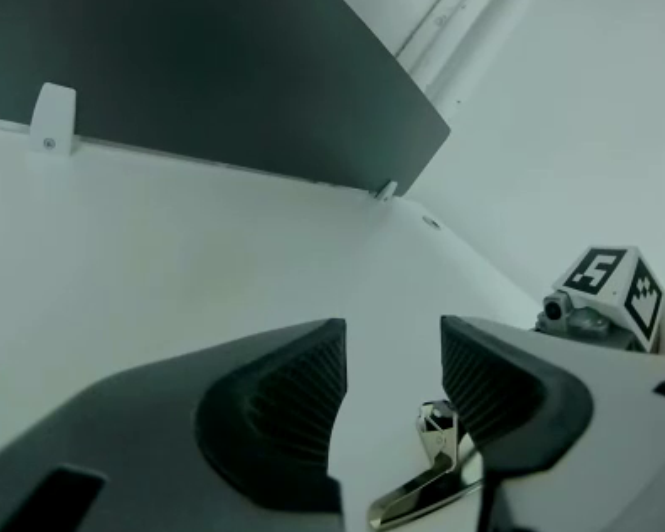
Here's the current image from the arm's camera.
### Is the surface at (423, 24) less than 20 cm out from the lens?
no

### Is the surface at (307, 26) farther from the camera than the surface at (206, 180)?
no

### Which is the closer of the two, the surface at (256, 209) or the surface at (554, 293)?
the surface at (554, 293)

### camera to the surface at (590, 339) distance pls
approx. 15 cm

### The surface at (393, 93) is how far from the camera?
approx. 36 cm

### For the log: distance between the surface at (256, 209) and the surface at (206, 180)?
approx. 7 cm

